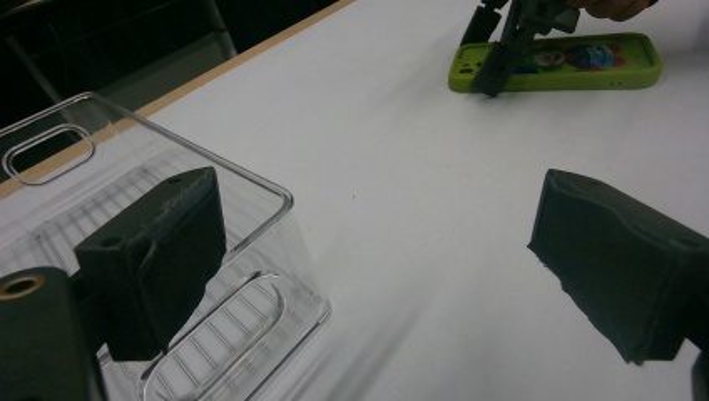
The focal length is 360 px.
what is distance of point column 517, row 32 to the camera
Measure in m. Roughly is fine. Answer: ~0.26 m
distance camera point column 255, row 27
Measure in m. Roughly is fine. Answer: ~2.32 m
Give the depth of point column 94, row 258 relative to the camera. Measure in m. Roughly is fine. Answer: ~0.06 m
